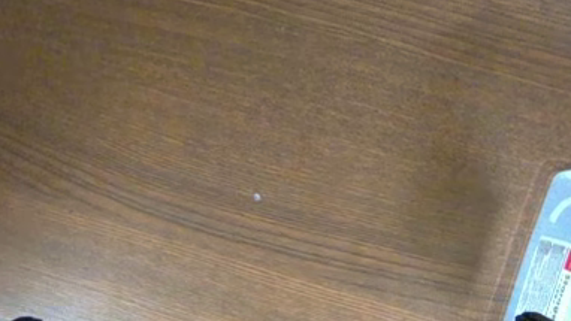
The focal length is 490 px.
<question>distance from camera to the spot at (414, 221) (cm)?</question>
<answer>The spot at (414, 221) sits about 34 centimetres away.</answer>
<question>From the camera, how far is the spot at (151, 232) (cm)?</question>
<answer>The spot at (151, 232) sits about 36 centimetres away.</answer>
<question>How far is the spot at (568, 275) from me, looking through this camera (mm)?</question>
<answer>It's roughly 247 millimetres from the lens.</answer>
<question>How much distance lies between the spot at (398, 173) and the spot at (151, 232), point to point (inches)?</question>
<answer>Estimated: 7 inches.</answer>
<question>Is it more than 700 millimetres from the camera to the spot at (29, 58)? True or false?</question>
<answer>false</answer>
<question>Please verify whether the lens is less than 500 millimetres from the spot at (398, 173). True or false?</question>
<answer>true</answer>
